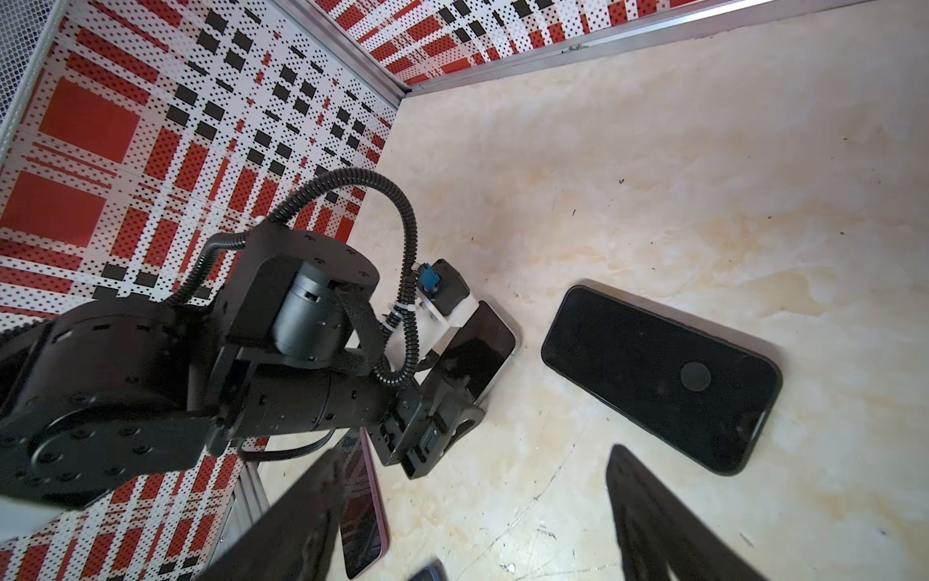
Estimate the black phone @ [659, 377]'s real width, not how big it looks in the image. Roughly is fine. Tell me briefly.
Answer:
The real-world width of the black phone @ [659, 377] is close to 7 cm.
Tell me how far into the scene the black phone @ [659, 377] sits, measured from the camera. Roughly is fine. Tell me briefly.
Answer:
The black phone @ [659, 377] lies at roughly 23 cm from the camera.
